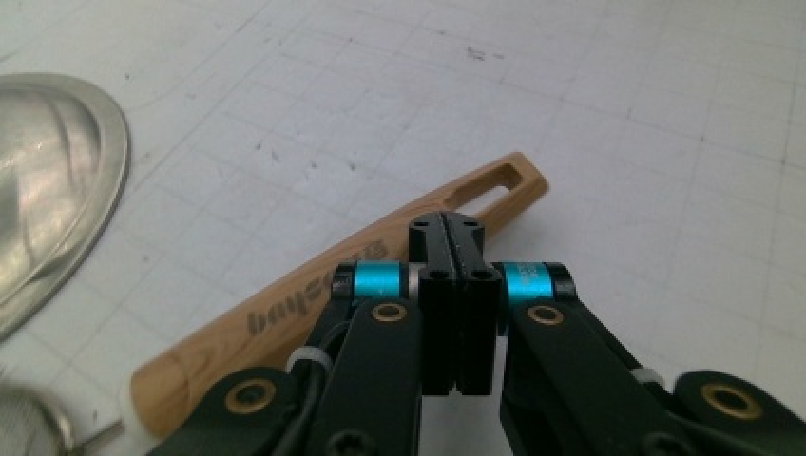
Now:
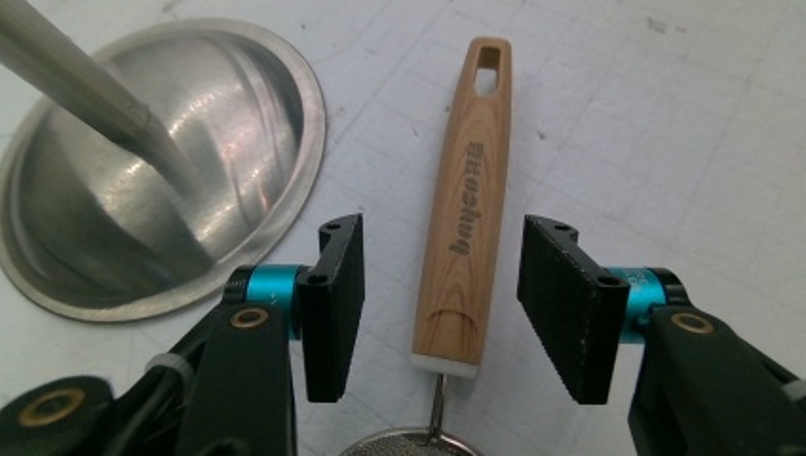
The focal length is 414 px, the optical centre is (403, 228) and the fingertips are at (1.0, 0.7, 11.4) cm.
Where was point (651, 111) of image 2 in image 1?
[466, 133]
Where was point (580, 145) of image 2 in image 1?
[391, 173]
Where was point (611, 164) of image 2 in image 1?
[421, 190]
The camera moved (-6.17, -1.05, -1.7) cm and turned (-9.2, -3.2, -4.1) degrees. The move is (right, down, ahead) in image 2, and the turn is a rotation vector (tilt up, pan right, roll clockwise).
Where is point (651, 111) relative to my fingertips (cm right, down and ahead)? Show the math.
In image 1: (466, 133)
Lens distortion: small
Without the rotation = (466, 133) rotated by (9.2, 3.2, 4.1) degrees = (503, 64)
Disparity in x = 503 - 651 = -148 px
Pixels from centre = 503 - 403 = 100 px
Depth = (focal length · move right - pixels from centre · move ahead) / disparity = (414 · (-6.17) - 100 · (-1.7)) / (-148) = (-2554.38 - (-170)) / (-148) = -2384.38 / (-148) = 16.1 cm
Right of the camera = (x - centre x) · depth / focal length = (651 - 403) · 16.1 / 414 = 9.6 cm
Down from the camera = (y - centre y) · depth / focal length = (111 - 228) · 16.1 / 414 = -4.6 cm
Offset = (right, down, depth) - fingertips = (9.6, -4.6, 16.1) - (1.0, 0.7, 11.4) = (8.6, -5.3, 4.7) cm
If I closed now, would that point be between the fingertips? no
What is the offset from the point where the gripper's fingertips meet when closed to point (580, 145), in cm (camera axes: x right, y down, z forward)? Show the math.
In image 1: (391, 173)
Lens distortion: small
Without the rotation = (391, 173) rotated by (9.2, 3.2, 4.1) degrees = (421, 103)
Disparity in x = 421 - 580 = -159 px
Pixels from centre = 421 - 403 = 18 px
Depth = (focal length · move right - pixels from centre · move ahead) / disparity = (414 · (-6.17) - 18 · (-1.7)) / (-159) = (-2554.38 - (-30.6)) / (-159) = -2523.78 / (-159) = 15.9 cm
Right of the camera = (x - centre x) · depth / focal length = (580 - 403) · 15.9 / 414 = 6.8 cm
Down from the camera = (y - centre y) · depth / focal length = (145 - 228) · 15.9 / 414 = -3.2 cm
Offset = (right, down, depth) - fingertips = (6.8, -3.2, 15.9) - (1.0, 0.7, 11.4) = (5.8, -3.9, 4.5) cm
If I closed now, would that point be between the fingertips? no
